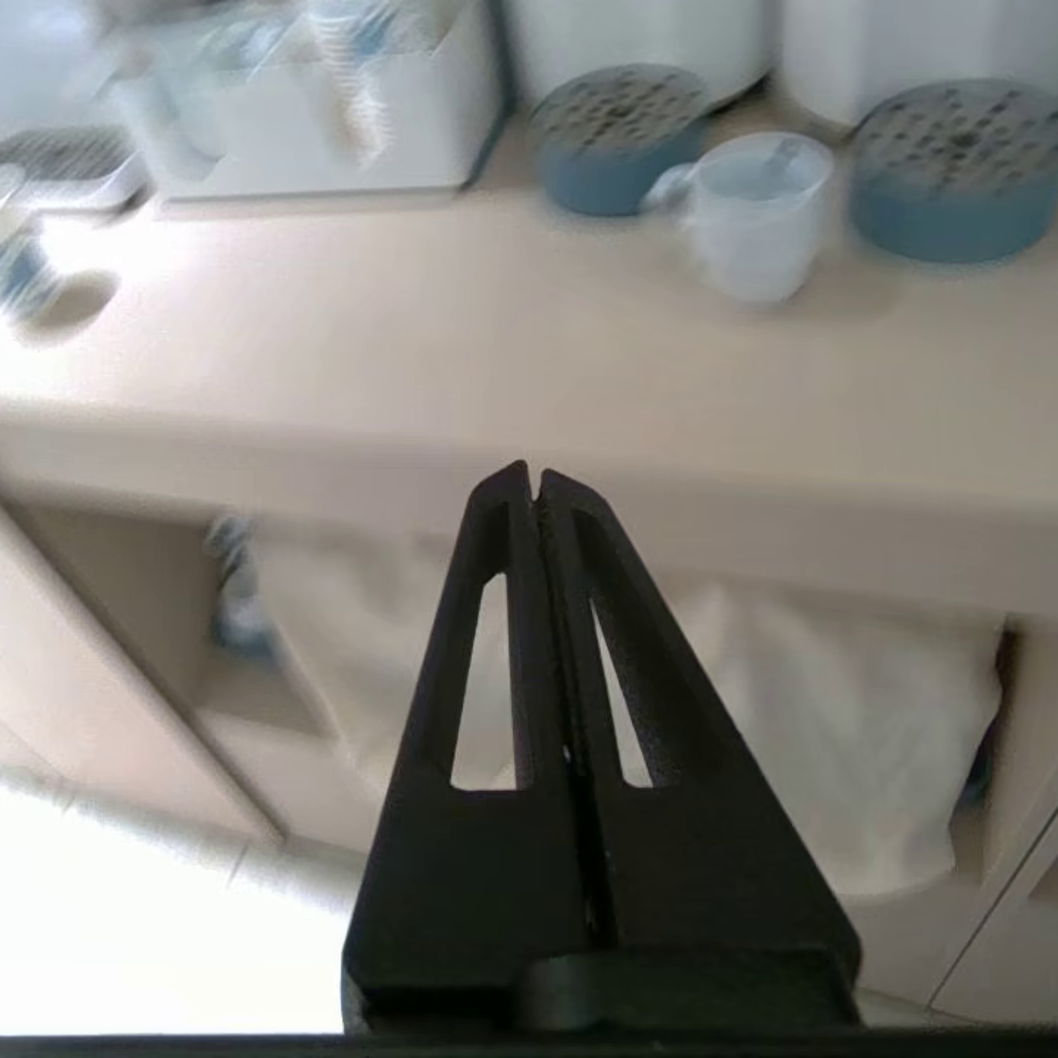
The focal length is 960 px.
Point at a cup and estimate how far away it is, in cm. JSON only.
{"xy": [756, 207], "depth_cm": 52.2}
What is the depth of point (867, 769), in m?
0.812
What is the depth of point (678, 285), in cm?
60.1
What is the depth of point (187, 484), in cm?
67.5
